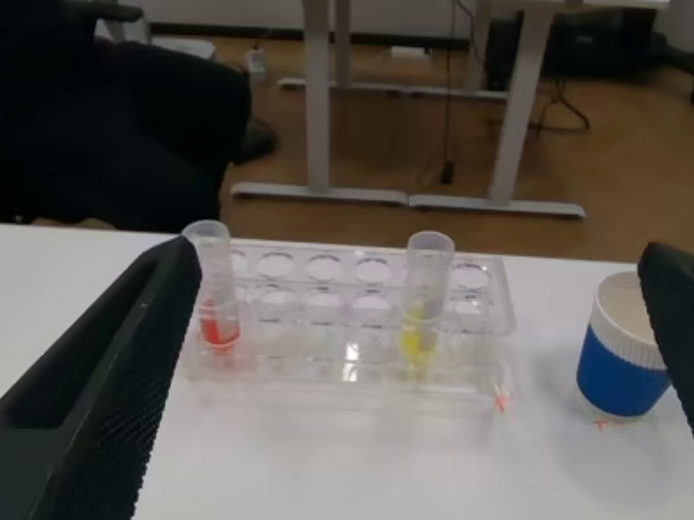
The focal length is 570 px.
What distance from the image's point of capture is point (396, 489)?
36.6cm

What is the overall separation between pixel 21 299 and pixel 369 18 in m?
3.074

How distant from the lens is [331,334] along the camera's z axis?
42.3cm

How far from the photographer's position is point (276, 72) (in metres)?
2.836

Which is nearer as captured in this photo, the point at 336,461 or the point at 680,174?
the point at 336,461

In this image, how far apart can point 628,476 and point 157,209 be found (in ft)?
2.780

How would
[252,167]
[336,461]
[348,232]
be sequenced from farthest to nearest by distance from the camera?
[252,167]
[348,232]
[336,461]

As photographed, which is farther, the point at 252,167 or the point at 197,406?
the point at 252,167

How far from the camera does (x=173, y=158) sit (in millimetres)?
1040

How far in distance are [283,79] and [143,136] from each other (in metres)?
1.773

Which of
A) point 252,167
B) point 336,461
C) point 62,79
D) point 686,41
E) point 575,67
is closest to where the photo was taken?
point 336,461

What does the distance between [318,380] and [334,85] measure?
8.003 feet

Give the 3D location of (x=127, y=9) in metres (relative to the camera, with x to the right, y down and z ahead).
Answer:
(-0.503, -0.576, 1.360)

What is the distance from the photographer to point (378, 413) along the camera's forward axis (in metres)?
0.412

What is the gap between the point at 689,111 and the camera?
2.610 metres

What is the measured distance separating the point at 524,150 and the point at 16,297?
2073 millimetres

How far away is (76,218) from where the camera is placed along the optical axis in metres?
1.043

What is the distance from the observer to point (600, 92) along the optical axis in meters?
2.753

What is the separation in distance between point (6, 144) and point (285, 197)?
105.9 centimetres

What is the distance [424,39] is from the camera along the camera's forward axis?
128.18 inches

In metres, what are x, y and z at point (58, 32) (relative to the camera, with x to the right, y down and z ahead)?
(-0.526, -0.416, 1.085)

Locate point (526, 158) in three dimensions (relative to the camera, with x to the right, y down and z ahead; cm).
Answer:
(70.3, -39.3, 221.0)

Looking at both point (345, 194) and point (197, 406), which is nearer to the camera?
point (197, 406)
